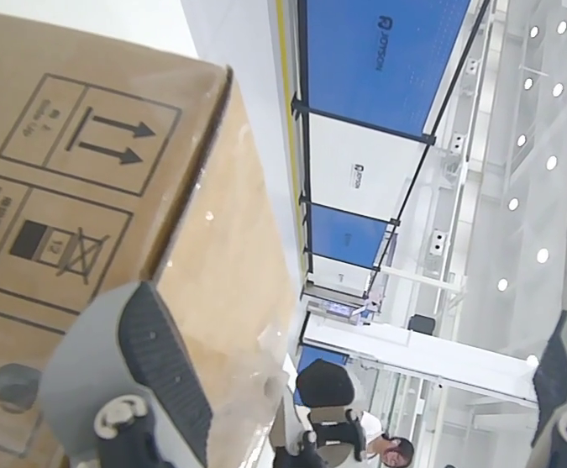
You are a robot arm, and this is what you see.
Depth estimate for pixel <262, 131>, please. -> Around 280.4 centimetres.
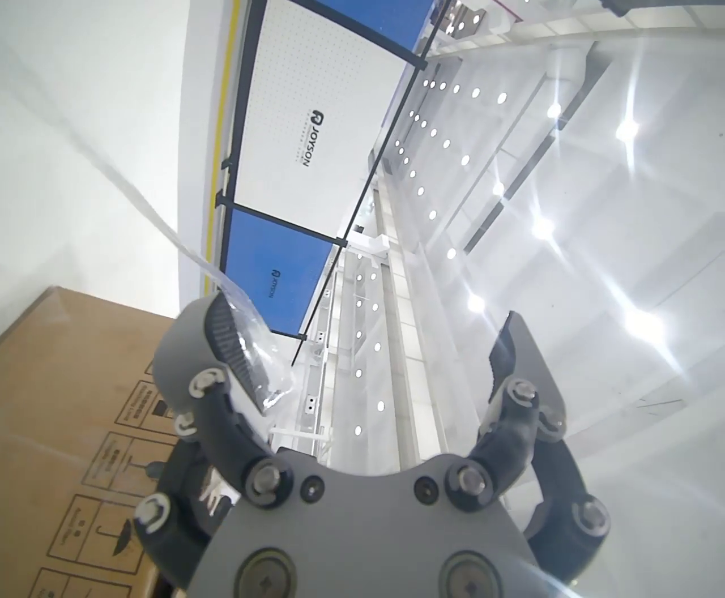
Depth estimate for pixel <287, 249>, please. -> Around 258.8 centimetres.
